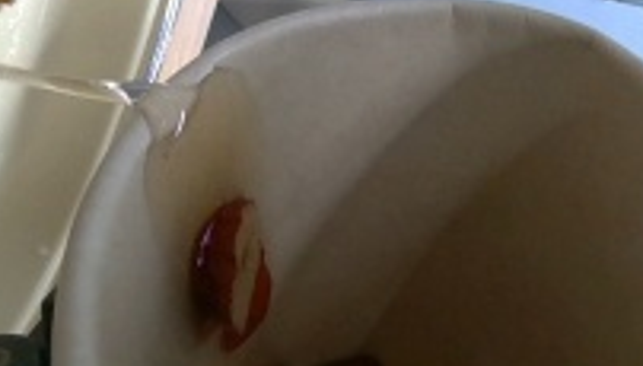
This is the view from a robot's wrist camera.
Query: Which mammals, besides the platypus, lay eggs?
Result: Echidnas
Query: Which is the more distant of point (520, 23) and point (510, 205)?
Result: Point (510, 205)
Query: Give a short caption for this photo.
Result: Red and white piece inside a pale container
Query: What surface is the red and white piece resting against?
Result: The inside wall of a pale container
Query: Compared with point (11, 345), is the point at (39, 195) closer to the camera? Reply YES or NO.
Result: NO
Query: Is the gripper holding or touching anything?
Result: No gripper can be clearly made out in the photo, so I can't tell whether it is holding or touching anything.
